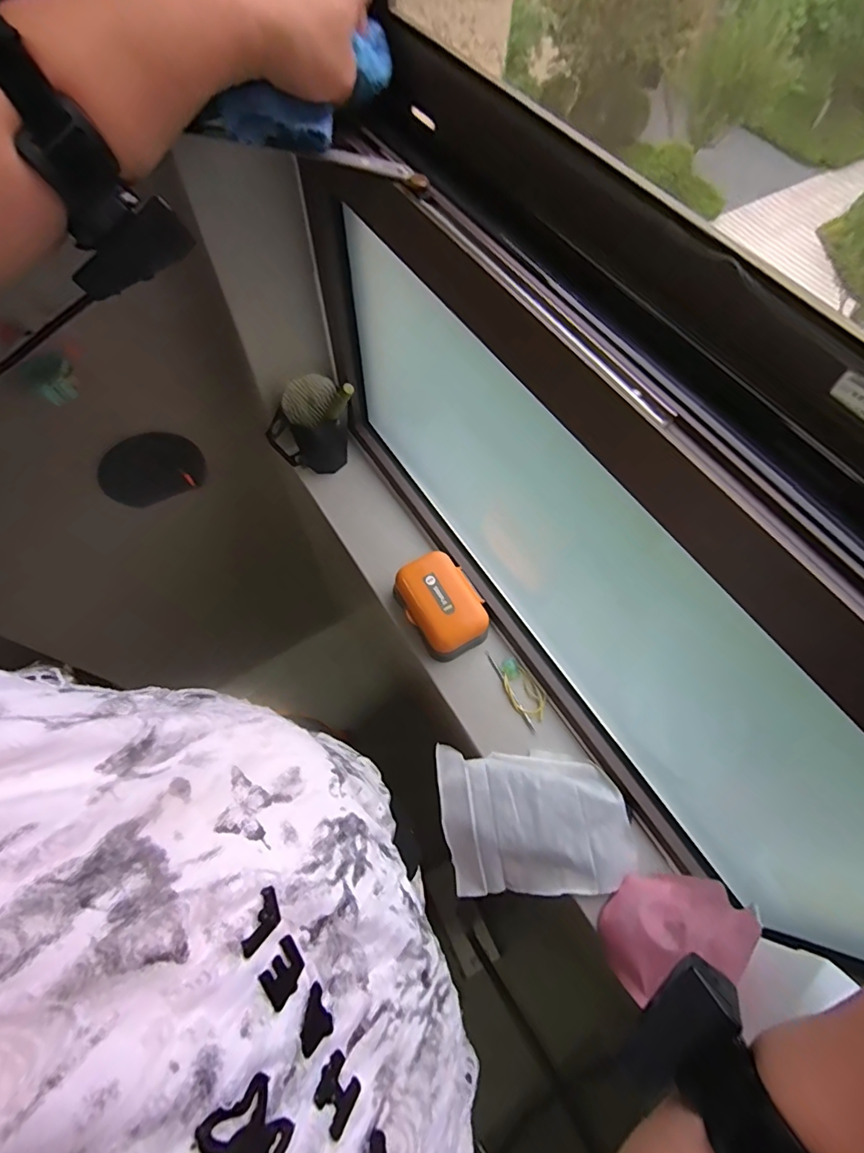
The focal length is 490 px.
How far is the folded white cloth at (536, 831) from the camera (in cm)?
52.9
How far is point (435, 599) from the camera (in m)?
0.578
